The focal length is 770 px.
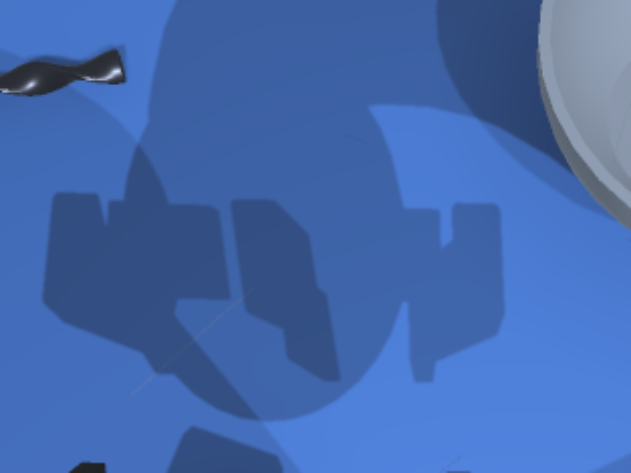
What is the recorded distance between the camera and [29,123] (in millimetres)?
253

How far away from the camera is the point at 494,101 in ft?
0.79

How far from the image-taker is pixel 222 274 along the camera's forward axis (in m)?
0.23

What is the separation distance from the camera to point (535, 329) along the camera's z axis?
0.21 metres

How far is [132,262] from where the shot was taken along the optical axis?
232 millimetres

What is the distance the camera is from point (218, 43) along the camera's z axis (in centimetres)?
25.7

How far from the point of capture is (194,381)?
0.711 ft

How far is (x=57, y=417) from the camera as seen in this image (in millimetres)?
217
